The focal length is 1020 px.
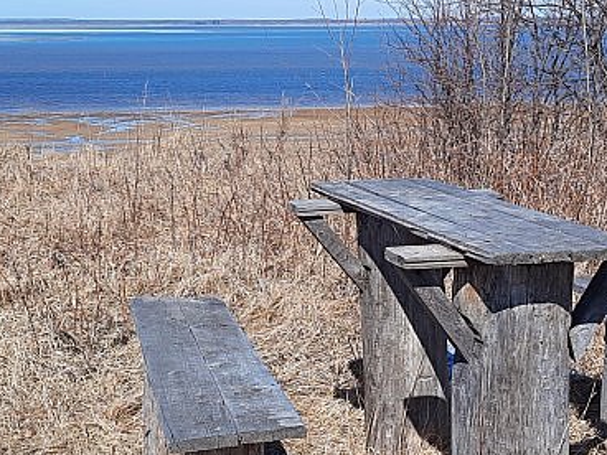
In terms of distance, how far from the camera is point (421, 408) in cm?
435

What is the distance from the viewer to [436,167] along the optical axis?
23.7ft

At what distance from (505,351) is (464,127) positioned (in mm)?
4568

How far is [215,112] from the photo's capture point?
77.1 feet

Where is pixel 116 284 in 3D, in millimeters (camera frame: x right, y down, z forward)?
(-1191, 363, 6569)

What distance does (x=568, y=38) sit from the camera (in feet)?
24.9

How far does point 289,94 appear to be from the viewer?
1216 inches

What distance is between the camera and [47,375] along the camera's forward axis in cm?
510

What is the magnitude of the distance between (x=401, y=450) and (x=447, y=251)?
4.66 ft

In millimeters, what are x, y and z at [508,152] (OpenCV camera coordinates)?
(1447, -529, 7108)

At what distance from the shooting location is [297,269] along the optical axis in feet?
22.0

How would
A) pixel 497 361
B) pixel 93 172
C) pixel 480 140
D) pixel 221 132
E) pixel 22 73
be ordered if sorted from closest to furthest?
1. pixel 497 361
2. pixel 480 140
3. pixel 93 172
4. pixel 221 132
5. pixel 22 73

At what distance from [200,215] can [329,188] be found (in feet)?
11.9

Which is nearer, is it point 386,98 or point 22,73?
point 386,98

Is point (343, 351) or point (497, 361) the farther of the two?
point (343, 351)

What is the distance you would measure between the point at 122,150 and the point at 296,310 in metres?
7.50

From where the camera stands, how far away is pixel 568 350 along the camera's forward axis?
10.4 feet

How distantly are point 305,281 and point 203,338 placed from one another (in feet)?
8.41

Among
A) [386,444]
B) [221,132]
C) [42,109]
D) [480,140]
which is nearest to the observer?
[386,444]

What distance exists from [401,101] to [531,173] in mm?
1537

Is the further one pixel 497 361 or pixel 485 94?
pixel 485 94

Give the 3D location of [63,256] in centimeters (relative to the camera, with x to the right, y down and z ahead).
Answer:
(-170, 21, 733)

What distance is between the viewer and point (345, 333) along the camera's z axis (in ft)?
19.0
